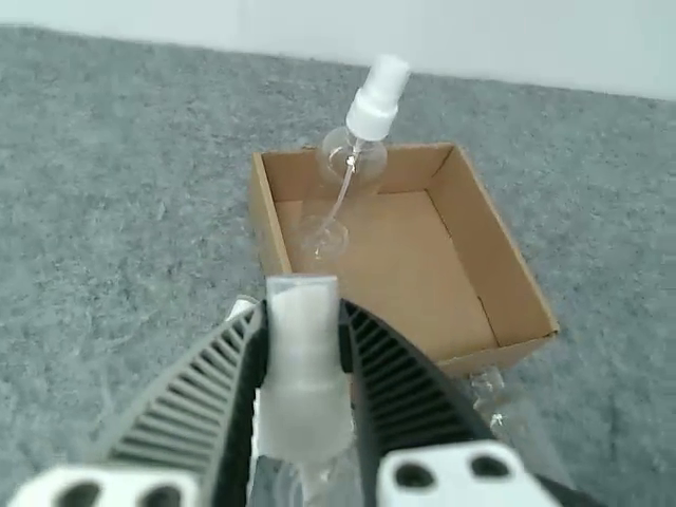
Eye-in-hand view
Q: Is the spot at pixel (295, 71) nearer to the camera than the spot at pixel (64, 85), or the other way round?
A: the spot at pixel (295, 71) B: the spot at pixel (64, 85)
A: B: the spot at pixel (64, 85)
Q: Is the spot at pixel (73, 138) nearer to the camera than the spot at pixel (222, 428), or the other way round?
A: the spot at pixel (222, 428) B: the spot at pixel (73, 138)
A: A: the spot at pixel (222, 428)
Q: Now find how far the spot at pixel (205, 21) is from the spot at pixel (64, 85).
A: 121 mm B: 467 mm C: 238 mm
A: A: 121 mm
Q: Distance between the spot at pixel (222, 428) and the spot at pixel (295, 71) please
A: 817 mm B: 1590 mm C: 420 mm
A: C: 420 mm
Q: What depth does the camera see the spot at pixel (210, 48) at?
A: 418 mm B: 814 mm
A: A: 418 mm
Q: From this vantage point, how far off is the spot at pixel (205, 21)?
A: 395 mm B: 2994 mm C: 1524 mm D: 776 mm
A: A: 395 mm
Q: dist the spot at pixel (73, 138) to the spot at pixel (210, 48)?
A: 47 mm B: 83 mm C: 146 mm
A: C: 146 mm
